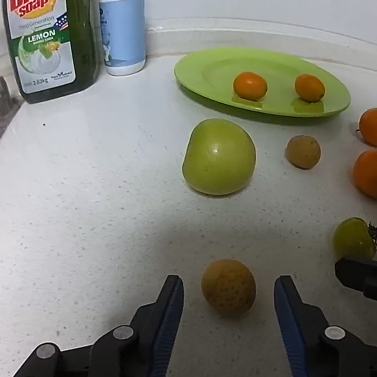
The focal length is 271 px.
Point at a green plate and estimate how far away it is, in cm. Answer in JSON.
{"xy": [214, 66], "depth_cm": 32.6}
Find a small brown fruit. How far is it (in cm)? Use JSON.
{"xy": [229, 288], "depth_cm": 11.9}
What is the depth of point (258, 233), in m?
0.168
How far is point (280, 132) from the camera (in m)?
0.246
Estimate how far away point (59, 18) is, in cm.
19.7
